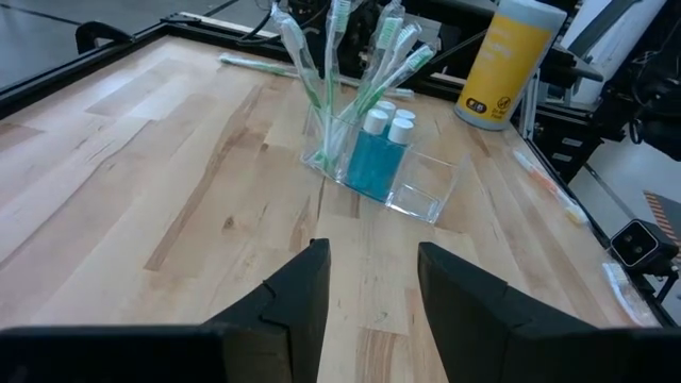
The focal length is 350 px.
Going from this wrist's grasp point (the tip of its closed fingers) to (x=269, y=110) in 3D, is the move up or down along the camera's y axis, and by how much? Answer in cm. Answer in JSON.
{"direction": "up", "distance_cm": 12.2}

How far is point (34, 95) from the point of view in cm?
36.8

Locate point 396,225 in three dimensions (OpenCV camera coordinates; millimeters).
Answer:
(50, 28, 325)

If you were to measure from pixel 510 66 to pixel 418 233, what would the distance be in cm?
37.8

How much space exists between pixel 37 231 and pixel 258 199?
0.16m

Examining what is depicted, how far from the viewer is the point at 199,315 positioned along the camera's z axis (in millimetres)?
228

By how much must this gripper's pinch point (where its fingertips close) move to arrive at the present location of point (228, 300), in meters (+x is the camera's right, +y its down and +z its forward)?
(-0.091, 0.055, 0.131)

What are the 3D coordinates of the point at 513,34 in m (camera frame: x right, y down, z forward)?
(0.260, -0.246, 0.524)

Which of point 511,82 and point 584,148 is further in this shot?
point 584,148

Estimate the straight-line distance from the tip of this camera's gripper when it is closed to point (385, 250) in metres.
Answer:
0.20

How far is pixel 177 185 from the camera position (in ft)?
1.00

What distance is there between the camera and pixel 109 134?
332mm

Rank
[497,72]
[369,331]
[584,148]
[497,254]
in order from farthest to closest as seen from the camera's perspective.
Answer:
[584,148]
[497,72]
[497,254]
[369,331]

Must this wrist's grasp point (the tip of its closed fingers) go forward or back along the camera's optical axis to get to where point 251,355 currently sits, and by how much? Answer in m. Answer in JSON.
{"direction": "back", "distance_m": 0.067}

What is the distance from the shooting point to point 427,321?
0.26 m

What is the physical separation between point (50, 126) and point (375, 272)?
13.19 inches

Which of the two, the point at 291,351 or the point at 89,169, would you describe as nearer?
the point at 291,351

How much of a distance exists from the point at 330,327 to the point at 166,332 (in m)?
0.22

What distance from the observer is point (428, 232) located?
32.6 centimetres

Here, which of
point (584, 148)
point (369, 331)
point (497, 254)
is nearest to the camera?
point (369, 331)

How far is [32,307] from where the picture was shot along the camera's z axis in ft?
0.69

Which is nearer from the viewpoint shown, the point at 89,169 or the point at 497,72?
the point at 89,169

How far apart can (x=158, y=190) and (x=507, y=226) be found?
338 millimetres

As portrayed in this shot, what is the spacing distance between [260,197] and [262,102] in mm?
163

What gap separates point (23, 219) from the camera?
0.824 feet

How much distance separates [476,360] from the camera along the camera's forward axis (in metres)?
0.07

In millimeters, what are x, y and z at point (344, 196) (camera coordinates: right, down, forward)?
(1, 1, 338)
